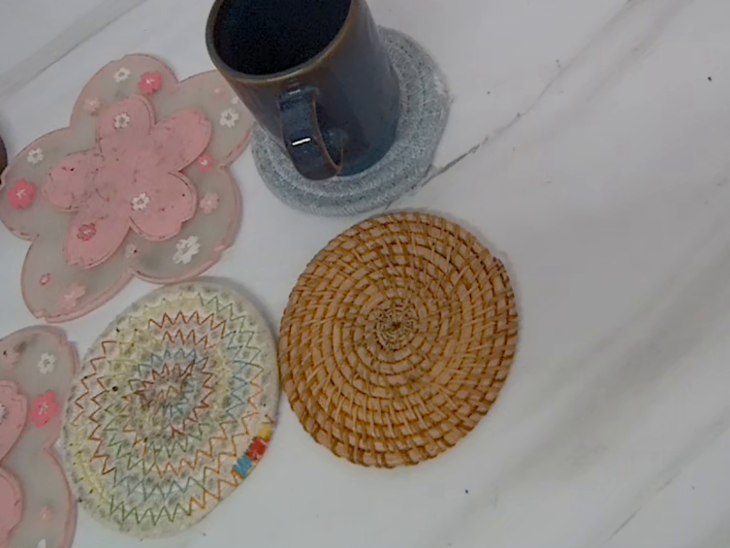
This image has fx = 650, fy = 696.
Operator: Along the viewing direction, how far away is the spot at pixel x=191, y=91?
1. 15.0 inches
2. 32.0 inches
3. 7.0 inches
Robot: 1
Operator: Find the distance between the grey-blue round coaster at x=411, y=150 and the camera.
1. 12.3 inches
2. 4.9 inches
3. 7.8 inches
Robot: 1
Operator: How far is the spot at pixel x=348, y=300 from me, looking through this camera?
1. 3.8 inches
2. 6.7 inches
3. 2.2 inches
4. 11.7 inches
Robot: 4
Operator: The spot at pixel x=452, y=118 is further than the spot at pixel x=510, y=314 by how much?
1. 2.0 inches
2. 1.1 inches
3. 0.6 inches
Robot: 1
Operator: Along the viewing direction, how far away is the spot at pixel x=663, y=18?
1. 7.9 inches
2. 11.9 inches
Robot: 2
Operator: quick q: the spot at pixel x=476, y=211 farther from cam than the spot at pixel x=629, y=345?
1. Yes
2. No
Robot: 1
